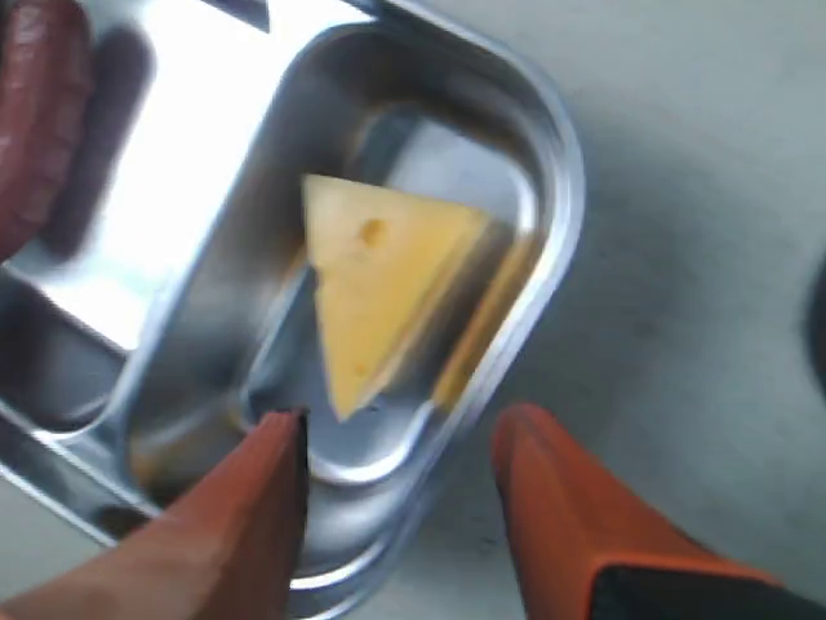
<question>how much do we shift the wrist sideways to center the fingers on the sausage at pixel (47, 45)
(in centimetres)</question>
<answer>Left 11.7 cm.</answer>
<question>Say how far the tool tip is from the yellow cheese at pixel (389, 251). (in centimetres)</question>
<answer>7.3 cm.</answer>
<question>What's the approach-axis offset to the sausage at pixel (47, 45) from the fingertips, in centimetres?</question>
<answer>12.3 cm.</answer>
